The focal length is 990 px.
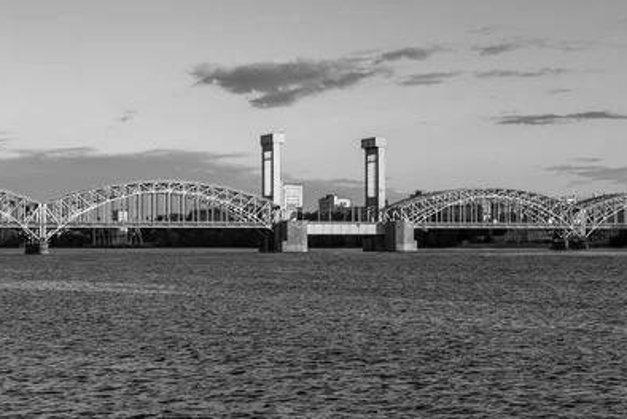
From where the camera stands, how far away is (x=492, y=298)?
52.8 meters

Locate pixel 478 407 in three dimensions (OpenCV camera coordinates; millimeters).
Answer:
(2680, 3218, 16171)

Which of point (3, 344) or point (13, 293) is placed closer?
point (3, 344)

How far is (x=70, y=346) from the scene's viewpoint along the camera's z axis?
84.9ft

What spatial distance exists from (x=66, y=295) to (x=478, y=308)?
23504 millimetres

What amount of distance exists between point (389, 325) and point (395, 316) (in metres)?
4.99

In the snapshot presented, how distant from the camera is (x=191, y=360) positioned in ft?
74.6

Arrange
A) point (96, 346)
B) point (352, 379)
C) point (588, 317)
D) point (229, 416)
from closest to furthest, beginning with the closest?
point (229, 416) < point (352, 379) < point (96, 346) < point (588, 317)

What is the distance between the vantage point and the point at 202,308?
43355mm

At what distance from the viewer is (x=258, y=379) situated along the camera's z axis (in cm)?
1939

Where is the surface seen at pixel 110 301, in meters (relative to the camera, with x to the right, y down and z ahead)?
(-10.03, 4.56, 48.30)

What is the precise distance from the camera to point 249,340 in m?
28.1

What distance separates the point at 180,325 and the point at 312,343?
749 centimetres

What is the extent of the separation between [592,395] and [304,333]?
13.9 m

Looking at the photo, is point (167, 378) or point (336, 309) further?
point (336, 309)

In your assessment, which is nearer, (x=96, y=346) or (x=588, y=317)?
(x=96, y=346)

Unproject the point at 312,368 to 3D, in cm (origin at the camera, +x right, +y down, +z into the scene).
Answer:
(-2, 345, 2133)

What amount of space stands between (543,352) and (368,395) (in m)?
9.56

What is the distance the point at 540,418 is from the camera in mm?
15208

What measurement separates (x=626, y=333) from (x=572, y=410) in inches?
653

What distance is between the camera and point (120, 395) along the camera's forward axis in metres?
17.0

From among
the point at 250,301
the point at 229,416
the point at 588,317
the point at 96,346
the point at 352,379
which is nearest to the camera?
the point at 229,416

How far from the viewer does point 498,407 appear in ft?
53.2
